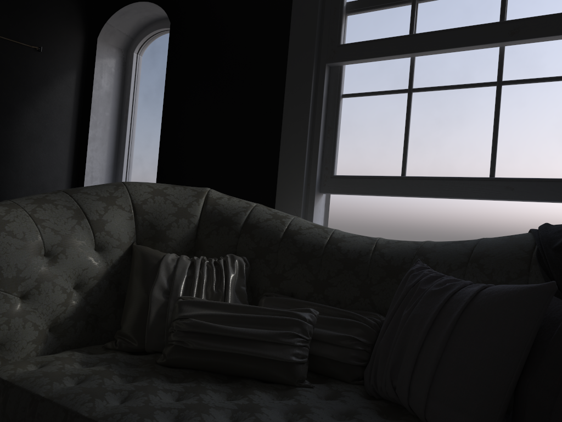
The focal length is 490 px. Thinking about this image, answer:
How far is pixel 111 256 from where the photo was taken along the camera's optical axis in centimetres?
206

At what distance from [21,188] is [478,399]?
3.47 meters

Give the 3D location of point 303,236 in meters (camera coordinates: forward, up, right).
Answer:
(2.14, -0.07, 0.10)

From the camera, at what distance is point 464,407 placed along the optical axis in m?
1.27

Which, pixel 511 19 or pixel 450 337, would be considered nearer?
pixel 450 337

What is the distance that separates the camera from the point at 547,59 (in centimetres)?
220

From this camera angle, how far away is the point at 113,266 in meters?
2.06

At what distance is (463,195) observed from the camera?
7.66 ft

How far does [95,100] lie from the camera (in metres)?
4.01

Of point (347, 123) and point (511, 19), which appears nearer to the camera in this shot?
point (511, 19)

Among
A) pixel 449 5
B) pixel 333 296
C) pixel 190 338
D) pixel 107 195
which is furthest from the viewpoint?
pixel 449 5

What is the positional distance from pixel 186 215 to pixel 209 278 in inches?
15.3

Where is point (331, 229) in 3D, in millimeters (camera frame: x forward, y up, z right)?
(2185, -41, 228)

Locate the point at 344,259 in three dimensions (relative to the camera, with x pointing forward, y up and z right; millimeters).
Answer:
(1991, -159, 259)

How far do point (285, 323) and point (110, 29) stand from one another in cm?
336

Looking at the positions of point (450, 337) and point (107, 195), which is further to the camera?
point (107, 195)

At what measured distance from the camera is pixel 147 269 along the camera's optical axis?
199 cm

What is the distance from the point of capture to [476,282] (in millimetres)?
1678

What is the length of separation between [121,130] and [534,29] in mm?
3247

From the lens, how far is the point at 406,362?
1415 mm

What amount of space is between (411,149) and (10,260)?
1.88 meters

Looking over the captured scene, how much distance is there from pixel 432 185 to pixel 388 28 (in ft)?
2.86

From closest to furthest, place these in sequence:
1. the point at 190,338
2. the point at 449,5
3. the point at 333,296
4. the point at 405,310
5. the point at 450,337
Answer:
1. the point at 450,337
2. the point at 405,310
3. the point at 190,338
4. the point at 333,296
5. the point at 449,5
